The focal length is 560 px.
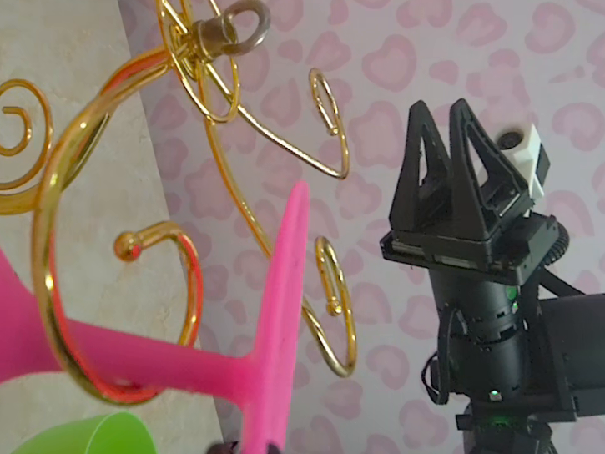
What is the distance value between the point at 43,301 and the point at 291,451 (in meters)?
0.817

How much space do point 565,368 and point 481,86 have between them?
1.403 feet

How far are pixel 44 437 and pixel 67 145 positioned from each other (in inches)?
11.84

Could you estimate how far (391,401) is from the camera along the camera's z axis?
825 millimetres

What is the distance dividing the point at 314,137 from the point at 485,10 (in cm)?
27.2

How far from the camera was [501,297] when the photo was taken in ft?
1.314

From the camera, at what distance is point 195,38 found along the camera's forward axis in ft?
0.621

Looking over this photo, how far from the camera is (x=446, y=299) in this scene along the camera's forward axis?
0.417 m

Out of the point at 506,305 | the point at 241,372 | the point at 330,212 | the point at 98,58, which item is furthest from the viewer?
the point at 330,212

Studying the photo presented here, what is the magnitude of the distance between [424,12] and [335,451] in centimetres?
58.6

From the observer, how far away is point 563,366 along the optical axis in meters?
0.410

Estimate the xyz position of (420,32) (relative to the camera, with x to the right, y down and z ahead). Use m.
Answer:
(0.154, -0.246, 0.751)

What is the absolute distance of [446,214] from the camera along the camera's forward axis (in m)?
0.400

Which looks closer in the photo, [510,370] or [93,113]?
[93,113]

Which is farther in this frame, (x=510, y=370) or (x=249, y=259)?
(x=249, y=259)

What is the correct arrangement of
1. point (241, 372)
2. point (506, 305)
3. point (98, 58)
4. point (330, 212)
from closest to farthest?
1. point (241, 372)
2. point (506, 305)
3. point (98, 58)
4. point (330, 212)

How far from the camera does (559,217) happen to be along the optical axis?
74.7 cm

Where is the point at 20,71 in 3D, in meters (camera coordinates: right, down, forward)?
(-0.301, -0.154, 0.551)

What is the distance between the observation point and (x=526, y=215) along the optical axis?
15.47 inches

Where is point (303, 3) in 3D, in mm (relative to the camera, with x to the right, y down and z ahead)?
(-2, -301, 780)

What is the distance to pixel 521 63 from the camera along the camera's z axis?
73.1 centimetres

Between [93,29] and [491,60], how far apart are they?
0.523 meters

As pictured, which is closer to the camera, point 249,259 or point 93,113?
point 93,113
